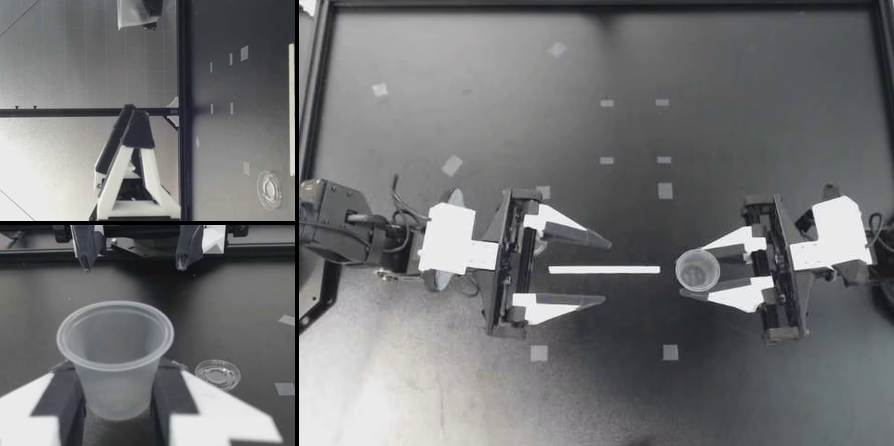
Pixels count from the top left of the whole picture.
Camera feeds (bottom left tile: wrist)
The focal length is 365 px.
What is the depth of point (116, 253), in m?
0.591
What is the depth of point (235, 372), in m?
0.361
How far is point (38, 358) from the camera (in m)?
0.406
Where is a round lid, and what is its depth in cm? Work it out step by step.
Position in the image: (217, 374)
Opposite edges: (200, 363), (238, 382)
Size in pixels = √((238 − 200)² + (382 − 363)²) = 42 px
Actual size ≈ 4.3 cm
Depth = focal length × actual size ÷ size in pixels = 365 × 4.3 ÷ 42 = 37.4 cm
